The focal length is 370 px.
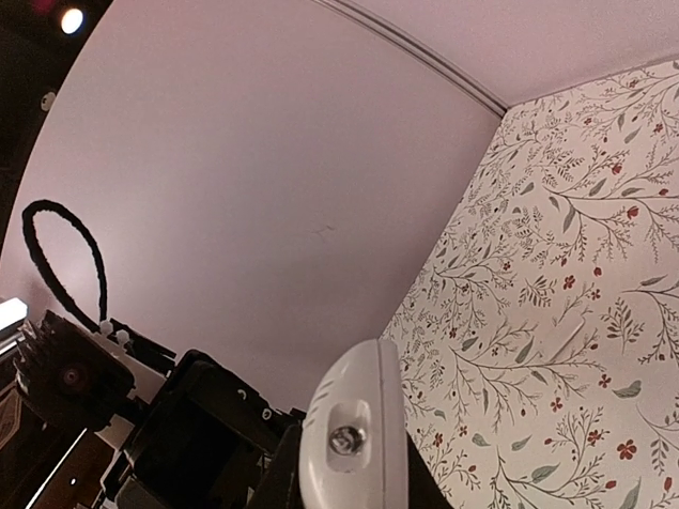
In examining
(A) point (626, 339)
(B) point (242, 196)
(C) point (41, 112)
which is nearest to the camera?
(A) point (626, 339)

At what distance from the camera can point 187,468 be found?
0.510ft

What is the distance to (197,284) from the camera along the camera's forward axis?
0.74 m

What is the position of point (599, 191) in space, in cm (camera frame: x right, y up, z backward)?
(30.7, 7.4, -35.2)

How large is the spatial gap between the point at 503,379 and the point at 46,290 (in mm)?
973

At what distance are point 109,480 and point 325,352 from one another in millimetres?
676

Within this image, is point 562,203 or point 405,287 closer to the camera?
point 562,203

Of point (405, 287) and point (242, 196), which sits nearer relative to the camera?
point (242, 196)

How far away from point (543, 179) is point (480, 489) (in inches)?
16.63

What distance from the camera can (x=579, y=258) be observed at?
34.5cm

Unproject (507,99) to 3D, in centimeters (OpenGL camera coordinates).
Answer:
(37.3, 34.3, -70.4)

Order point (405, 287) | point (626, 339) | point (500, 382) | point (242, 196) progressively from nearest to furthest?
1. point (626, 339)
2. point (500, 382)
3. point (242, 196)
4. point (405, 287)

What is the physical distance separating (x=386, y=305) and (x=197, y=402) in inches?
26.25

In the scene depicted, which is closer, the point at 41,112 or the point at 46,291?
the point at 46,291

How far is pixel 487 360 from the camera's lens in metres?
0.41

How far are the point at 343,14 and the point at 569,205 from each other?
2.010ft

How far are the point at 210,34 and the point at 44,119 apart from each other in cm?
238.6

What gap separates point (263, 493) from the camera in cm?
6.2

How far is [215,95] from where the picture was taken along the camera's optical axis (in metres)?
0.68

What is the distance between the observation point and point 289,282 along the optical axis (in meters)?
0.77

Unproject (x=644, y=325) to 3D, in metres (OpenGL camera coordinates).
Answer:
(0.258, -0.061, -0.231)

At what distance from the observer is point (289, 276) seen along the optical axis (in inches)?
30.11

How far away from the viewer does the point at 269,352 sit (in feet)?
2.58
